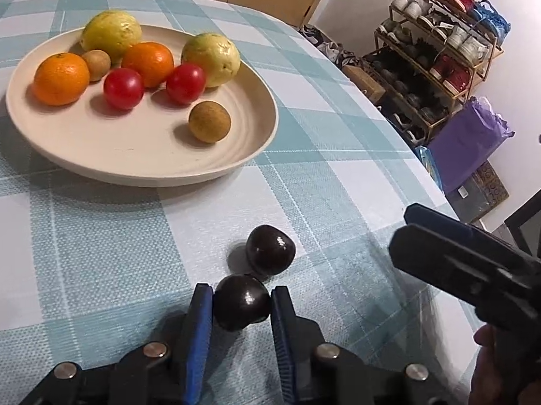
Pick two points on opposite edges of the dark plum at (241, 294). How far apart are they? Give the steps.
True size ≈ 2.3 cm
Opposite edges: (241, 274), (241, 328)
Size in pixels = 328 - 274 = 54 px
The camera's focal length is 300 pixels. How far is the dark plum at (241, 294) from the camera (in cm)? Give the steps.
Distance = focal length × true size / size in pixels = 300 × 2.3 / 54 = 12.8 cm
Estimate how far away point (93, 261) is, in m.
0.129
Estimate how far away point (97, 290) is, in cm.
12.3
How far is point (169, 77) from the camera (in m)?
0.195
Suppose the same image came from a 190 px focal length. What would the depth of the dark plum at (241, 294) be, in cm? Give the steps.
Distance = focal length × true size / size in pixels = 190 × 2.3 / 54 = 8.1 cm
